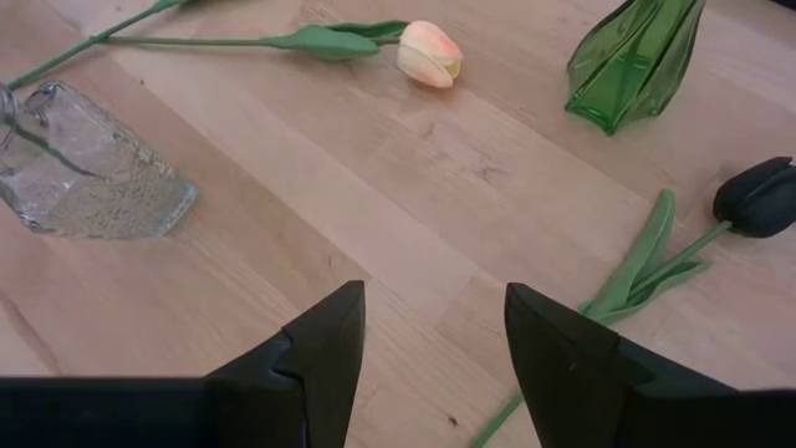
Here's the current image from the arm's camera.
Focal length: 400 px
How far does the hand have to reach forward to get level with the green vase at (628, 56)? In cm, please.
13.5
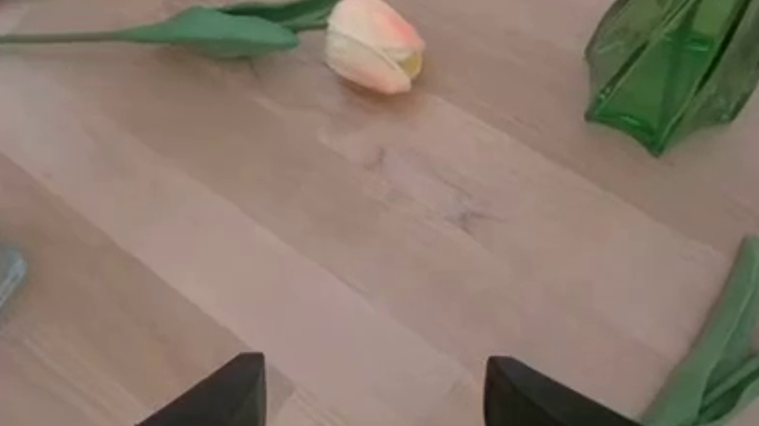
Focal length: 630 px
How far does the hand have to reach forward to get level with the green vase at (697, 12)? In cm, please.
12.8
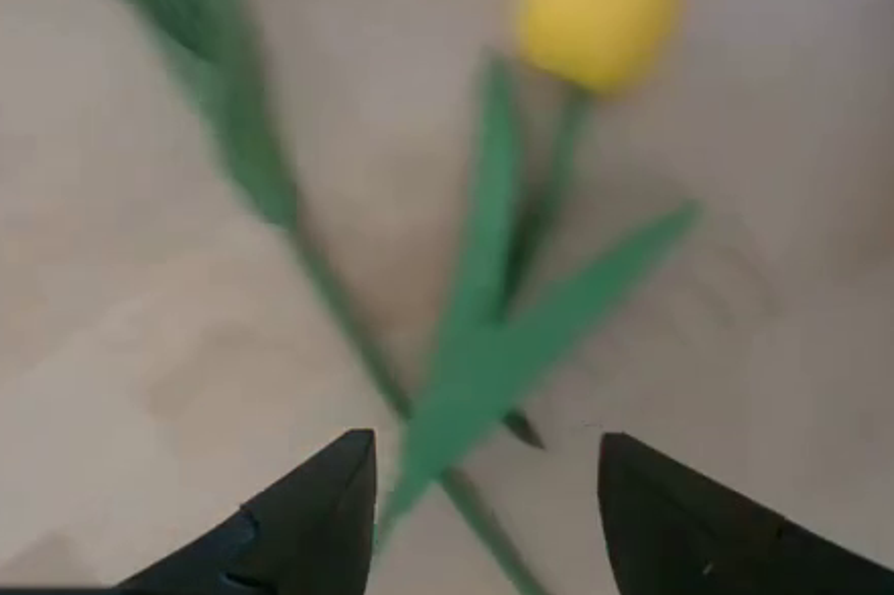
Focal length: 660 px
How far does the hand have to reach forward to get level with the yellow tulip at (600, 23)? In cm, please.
5.2
